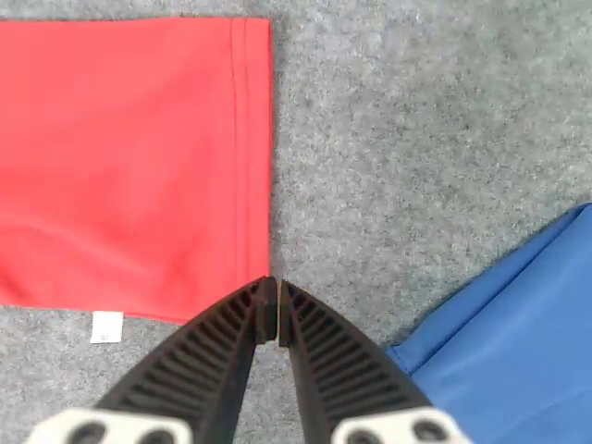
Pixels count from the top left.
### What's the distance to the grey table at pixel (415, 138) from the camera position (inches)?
9.1 in

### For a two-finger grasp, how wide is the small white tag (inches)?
0.6 in

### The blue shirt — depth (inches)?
9.4 in

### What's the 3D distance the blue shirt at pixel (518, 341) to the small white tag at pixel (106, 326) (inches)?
9.1 in

